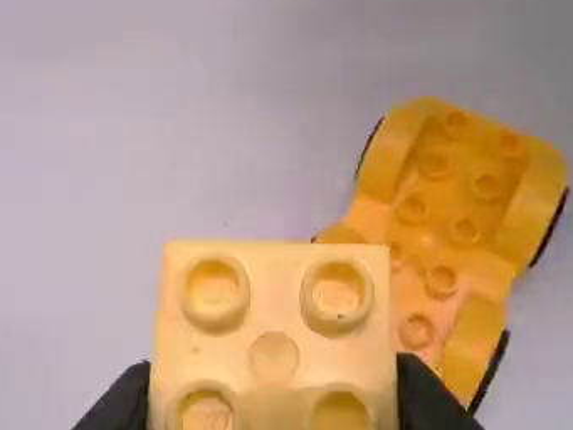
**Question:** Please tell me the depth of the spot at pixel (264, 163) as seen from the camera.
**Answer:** 23.3 centimeters.

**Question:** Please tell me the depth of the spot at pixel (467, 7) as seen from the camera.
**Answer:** 24.9 centimeters.

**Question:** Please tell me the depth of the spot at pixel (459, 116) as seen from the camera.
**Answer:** 20.7 centimeters.

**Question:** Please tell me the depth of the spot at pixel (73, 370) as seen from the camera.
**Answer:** 21.3 centimeters.

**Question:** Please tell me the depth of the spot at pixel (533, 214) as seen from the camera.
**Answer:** 18.4 centimeters.

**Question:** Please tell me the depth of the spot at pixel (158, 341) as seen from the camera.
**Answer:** 8.8 centimeters.

